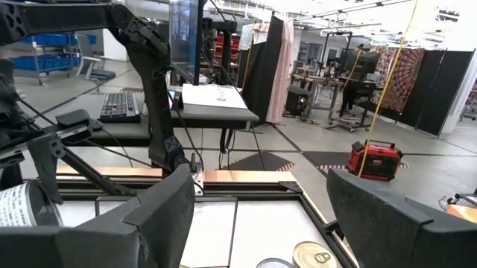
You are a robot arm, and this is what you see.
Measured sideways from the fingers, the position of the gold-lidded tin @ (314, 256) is 13.1 centimetres to the right.
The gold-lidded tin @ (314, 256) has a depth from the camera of 46.8 centimetres.
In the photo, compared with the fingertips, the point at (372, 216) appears lower.
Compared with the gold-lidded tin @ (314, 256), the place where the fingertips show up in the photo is higher.
